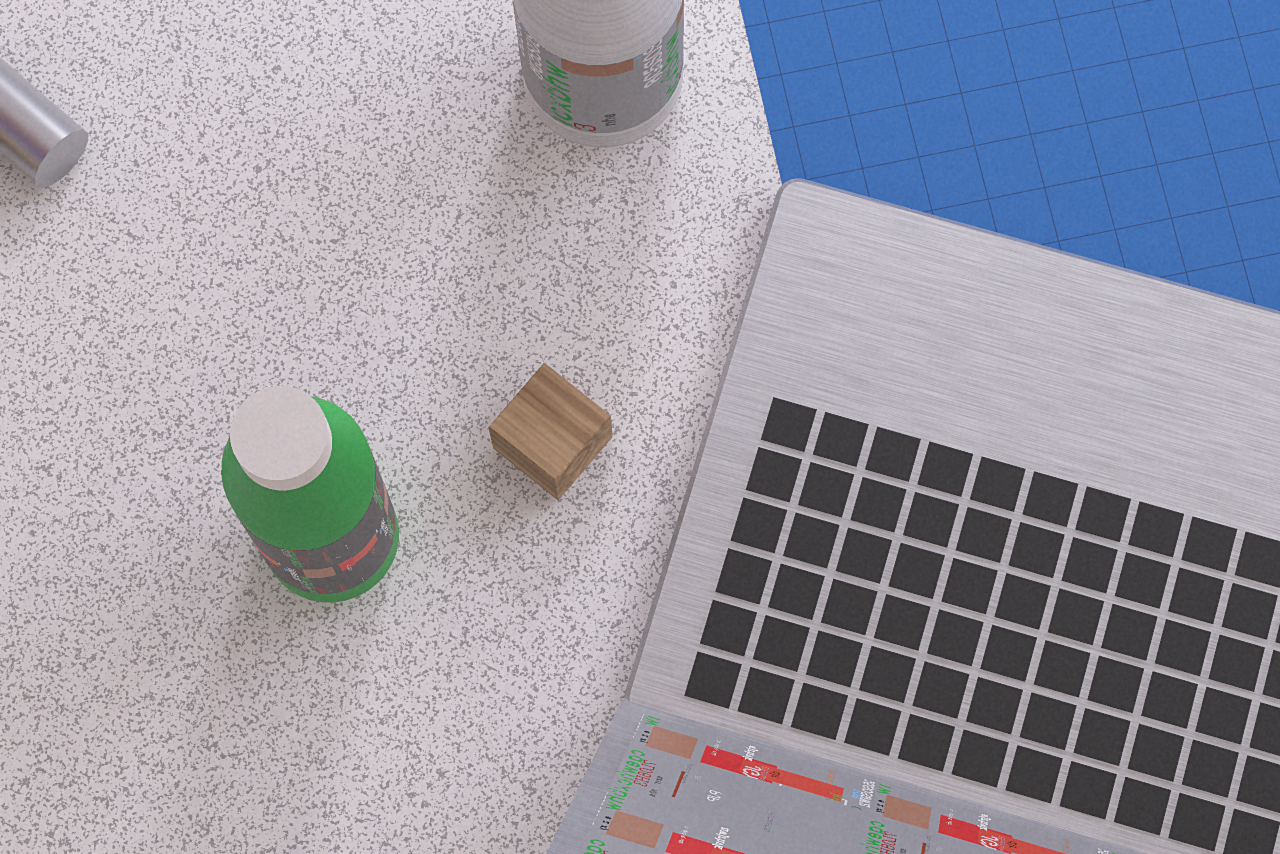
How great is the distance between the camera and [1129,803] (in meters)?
0.990

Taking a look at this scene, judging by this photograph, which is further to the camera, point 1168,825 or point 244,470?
point 1168,825

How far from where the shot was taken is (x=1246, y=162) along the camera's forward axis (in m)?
1.063

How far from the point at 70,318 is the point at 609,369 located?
19.6 cm

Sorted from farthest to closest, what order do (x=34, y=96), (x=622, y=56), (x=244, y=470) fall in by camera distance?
(x=34, y=96) > (x=622, y=56) > (x=244, y=470)

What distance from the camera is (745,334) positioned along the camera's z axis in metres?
1.036

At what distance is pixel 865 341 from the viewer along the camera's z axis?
103.5cm

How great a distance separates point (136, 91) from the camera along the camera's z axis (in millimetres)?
1076

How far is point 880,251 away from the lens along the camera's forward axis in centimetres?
104.3

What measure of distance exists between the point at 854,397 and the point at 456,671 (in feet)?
0.557

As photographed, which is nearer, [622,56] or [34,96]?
[622,56]

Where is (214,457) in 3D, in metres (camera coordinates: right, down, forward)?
(-0.152, 0.011, 1.039)

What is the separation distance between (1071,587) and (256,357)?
0.301 meters

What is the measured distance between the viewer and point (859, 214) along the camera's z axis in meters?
1.047

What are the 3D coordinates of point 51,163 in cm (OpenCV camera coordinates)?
(-21.2, -9.5, 105.0)

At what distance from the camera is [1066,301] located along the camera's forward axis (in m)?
1.038

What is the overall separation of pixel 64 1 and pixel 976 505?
1.267ft

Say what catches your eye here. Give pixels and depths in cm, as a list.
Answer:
- bottle [309,494]: 91.2 cm
